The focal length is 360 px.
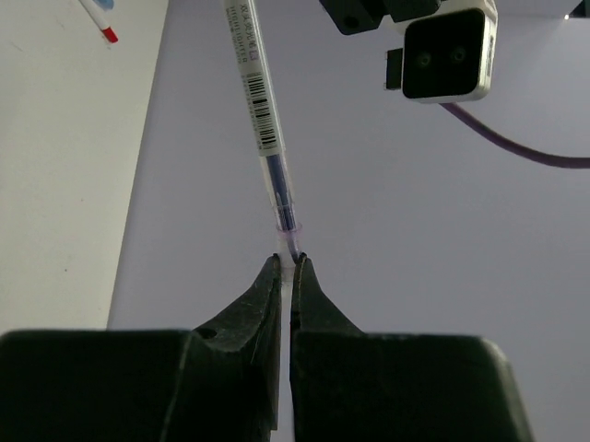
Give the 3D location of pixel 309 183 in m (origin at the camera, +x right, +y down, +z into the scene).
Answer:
(0.013, -0.066, 0.678)

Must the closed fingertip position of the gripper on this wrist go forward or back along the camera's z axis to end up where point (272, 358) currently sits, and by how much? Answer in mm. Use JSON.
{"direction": "back", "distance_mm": 106}

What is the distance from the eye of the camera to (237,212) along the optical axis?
66.9 centimetres

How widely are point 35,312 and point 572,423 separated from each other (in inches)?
31.91

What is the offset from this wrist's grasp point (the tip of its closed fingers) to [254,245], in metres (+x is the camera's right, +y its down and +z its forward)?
(-0.080, 0.029, 0.509)

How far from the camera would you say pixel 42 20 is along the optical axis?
16.33 inches

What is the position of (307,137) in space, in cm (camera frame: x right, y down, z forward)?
(1.0, -15.7, 69.7)

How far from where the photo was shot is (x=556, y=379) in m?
0.603

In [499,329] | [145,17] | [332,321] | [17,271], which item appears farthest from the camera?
[145,17]

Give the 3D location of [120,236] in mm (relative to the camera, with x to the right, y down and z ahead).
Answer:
(-321, 30, 637)

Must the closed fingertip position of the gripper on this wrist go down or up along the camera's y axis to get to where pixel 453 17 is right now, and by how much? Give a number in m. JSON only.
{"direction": "up", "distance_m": 0.122}

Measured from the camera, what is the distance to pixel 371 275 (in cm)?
64.2

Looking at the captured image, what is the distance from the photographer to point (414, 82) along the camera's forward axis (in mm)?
199

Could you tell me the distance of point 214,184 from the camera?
0.678 meters

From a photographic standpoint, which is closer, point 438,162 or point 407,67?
point 407,67

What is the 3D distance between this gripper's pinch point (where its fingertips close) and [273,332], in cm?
7.3

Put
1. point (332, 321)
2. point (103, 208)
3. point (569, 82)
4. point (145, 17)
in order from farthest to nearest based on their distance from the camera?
point (569, 82) → point (145, 17) → point (103, 208) → point (332, 321)

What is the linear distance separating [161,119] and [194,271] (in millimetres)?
303

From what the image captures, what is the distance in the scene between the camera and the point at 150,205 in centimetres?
66.6

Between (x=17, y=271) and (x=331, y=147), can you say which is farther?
(x=331, y=147)

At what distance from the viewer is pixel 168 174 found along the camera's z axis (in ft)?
2.227

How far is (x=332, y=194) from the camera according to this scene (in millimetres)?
674

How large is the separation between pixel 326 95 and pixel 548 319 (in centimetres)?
57.4

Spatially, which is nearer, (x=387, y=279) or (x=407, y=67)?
(x=407, y=67)

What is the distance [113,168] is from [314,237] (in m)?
0.360

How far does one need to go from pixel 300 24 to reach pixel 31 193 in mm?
592

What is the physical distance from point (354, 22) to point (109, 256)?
1.889 ft
